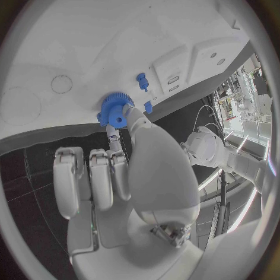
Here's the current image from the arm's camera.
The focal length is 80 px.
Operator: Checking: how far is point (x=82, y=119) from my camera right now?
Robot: It's 5.4 in away.
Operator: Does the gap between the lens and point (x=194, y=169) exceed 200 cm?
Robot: no
